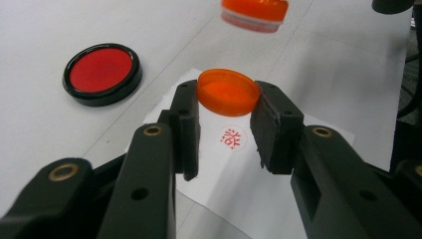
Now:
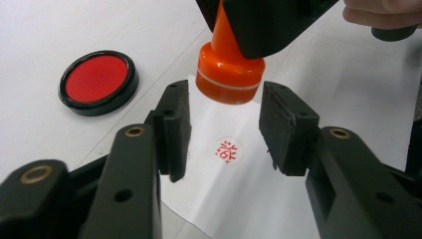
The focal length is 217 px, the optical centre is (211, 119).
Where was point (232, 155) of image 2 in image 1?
[236, 142]
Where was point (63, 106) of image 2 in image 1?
[67, 96]
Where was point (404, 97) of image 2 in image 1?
[389, 89]
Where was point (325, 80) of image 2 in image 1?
[319, 74]
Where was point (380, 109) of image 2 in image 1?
[368, 100]
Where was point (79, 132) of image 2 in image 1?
[85, 122]
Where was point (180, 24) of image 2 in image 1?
[181, 20]
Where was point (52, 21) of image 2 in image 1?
[50, 14]
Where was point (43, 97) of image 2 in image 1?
[45, 88]
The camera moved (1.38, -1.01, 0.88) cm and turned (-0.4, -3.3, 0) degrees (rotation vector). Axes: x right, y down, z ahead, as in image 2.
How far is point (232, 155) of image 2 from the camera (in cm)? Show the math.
Match in image 1: (236, 142)
Lens distortion: small
With the camera's turn undone = (236, 142) rotated by (0.4, 3.3, 0) degrees = (249, 141)
Disparity in x = 249 − 232 = 17 px
Pixels from centre = 249 − 211 = 38 px
Depth = (focal length × move right − pixels from centre × move ahead) ÷ disparity = (217 × 1.38 − 38 × 0.88) ÷ 17 = (299.46 − 33.44) ÷ 17 = 266.02 ÷ 17 = 15.6 cm
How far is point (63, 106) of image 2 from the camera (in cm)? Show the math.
Match in image 1: (67, 96)
Lens distortion: small
With the camera's turn undone = (67, 96) rotated by (0.4, 3.3, 0) degrees = (84, 95)
Disparity in x = 84 − 63 = 21 px
Pixels from centre = 84 − 211 = -127 px
Depth = (focal length × move right − pixels from centre × move ahead) ÷ disparity = (217 × 1.38 − (-127) × 0.88) ÷ 21 = (299.46 − (-111.76)) ÷ 21 = 411.22 ÷ 21 = 19.6 cm
